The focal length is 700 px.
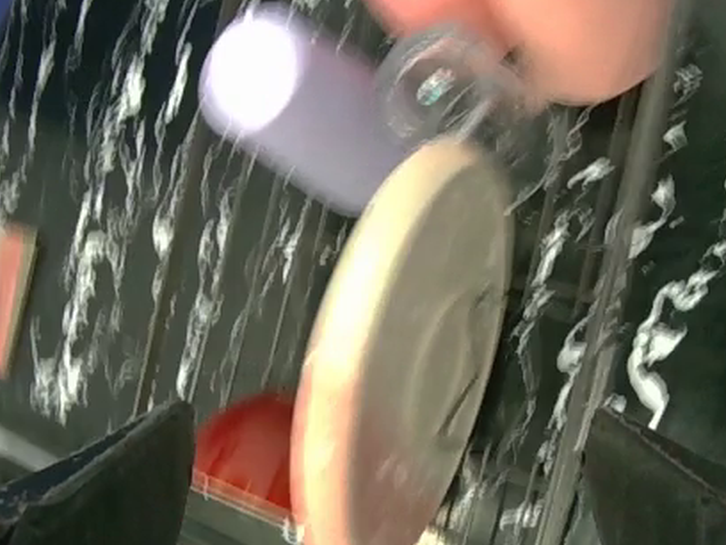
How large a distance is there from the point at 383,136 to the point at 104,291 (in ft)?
1.058

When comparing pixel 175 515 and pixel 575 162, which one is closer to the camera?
pixel 175 515

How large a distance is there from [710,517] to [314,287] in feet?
1.384

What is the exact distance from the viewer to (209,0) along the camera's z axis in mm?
590

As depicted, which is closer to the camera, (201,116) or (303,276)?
(303,276)

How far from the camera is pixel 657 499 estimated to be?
10.3cm

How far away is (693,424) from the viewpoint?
1.200 feet

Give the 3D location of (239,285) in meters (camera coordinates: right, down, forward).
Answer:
(-0.093, 0.011, 0.532)

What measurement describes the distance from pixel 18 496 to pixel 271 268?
426 mm

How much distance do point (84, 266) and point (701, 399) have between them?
502 millimetres

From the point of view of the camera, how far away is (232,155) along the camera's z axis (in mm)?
553

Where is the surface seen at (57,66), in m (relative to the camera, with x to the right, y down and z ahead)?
(-0.284, -0.190, 0.674)

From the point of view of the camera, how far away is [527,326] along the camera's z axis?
419 mm

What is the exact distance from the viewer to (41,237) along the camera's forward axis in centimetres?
65.3

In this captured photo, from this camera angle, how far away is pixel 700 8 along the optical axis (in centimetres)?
40.0

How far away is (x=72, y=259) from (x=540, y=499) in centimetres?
45.3

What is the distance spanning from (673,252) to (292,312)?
25.7 cm

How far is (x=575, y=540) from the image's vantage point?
15.19 inches

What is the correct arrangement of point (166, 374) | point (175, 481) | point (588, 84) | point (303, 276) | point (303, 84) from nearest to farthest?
point (175, 481) < point (303, 84) < point (588, 84) < point (303, 276) < point (166, 374)

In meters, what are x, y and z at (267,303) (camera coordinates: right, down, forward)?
(-0.070, 0.024, 0.516)

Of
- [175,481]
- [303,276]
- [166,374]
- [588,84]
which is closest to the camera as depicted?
[175,481]

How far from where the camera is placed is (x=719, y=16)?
0.394 m

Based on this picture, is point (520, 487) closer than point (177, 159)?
Yes
